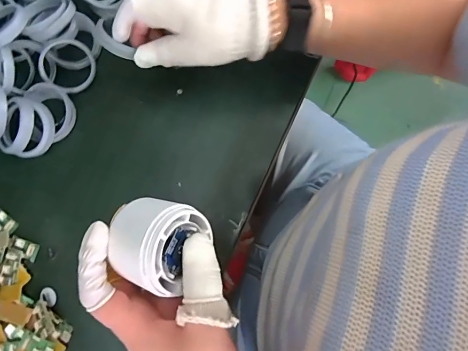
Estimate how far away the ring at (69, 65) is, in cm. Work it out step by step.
Endpoints: (38, 66), (96, 66)
Real span ~ 6.4 cm
Span in pixels = 96 - 38 = 58 px
Focal length ~ 360 px
Distance = focal length * real span / span in pixels = 360 * 6.4 / 58 = 39.7 cm
